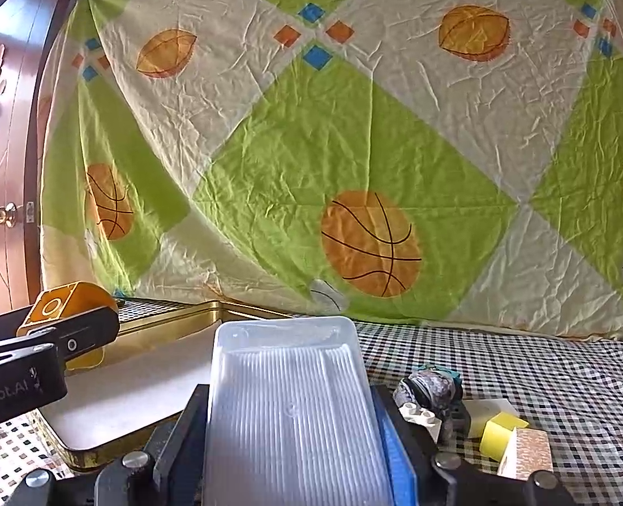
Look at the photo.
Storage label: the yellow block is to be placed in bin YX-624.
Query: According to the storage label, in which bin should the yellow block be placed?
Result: The yellow block should be placed in bin YX-624.
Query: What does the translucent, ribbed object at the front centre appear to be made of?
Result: Translucent plastic
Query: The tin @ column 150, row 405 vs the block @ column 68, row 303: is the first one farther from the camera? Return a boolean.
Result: true
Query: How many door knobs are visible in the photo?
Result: There is one door knob visible.
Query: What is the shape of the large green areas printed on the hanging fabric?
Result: The large green areas are diamond-shaped.
